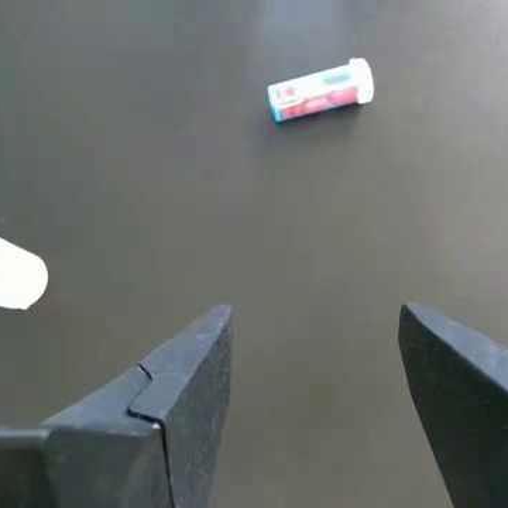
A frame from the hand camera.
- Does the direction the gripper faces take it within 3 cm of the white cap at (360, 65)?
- no
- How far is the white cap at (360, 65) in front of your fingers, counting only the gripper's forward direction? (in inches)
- 8.2 in
